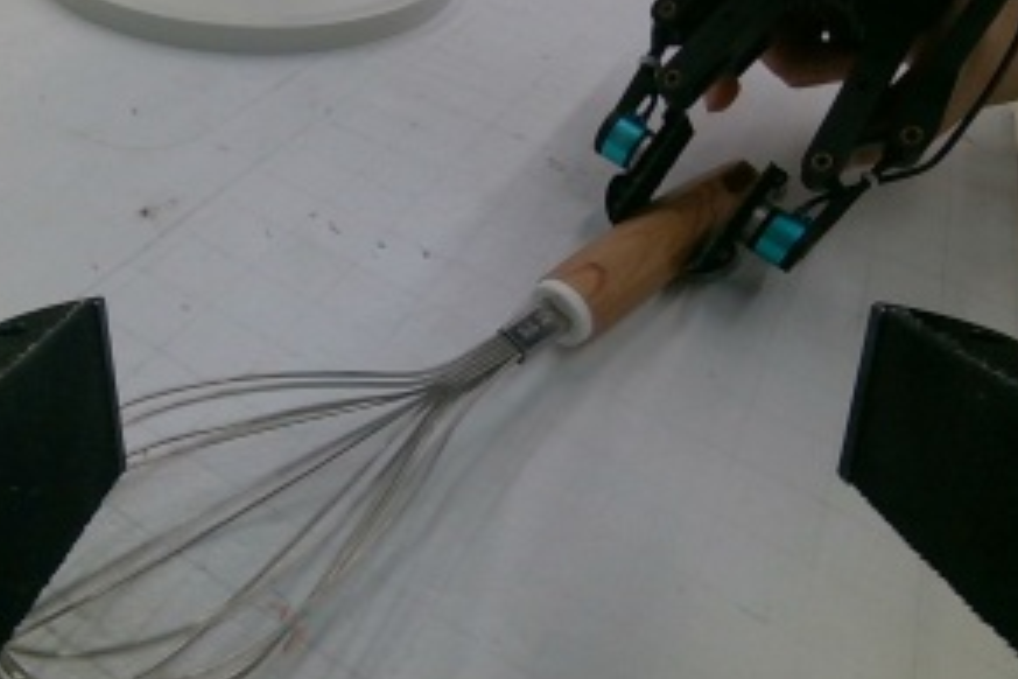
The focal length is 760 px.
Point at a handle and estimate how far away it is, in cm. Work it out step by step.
Location: (631, 264)
Opposite edges: (632, 218), (674, 274)
Apparent size = sqrt((674 - 632)^2 + (274 - 218)^2) = 70 px
True size: about 2.1 cm
Depth = focal length * true size / apparent size = 760 * 2.1 / 70 = 22.8 cm
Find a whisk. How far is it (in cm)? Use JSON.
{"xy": [180, 610], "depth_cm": 15.4}
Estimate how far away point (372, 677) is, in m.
0.150
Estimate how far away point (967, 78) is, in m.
0.215
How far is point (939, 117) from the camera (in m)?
0.202
